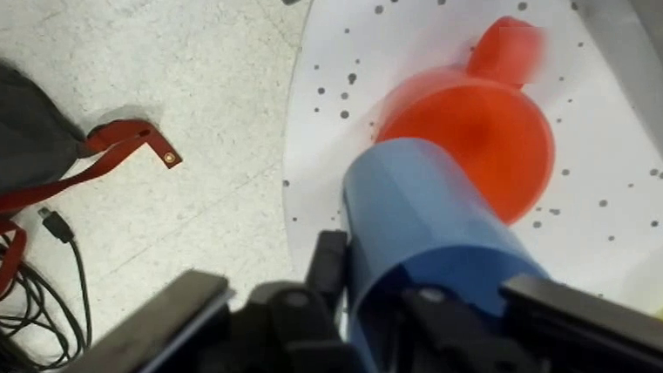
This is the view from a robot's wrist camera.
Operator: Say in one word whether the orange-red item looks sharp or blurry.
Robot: Blurry
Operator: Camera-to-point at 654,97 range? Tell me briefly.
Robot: The camera depth at the point at 654,97 is 24.8 centimeters.
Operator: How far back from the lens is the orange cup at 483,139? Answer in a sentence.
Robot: From the lens, the orange cup at 483,139 is about 21.4 centimeters away.
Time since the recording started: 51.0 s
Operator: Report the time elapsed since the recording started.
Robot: 51.0 s
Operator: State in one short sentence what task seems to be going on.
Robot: The gripper seems to be moving a blue cup next to or towards an orange-red cup.
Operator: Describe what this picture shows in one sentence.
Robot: A robot gripper holds a blue cup beside an orange-red cup with a handle on a white, dark-speckled surface, with cables and a red strap on the pale floor to the left.
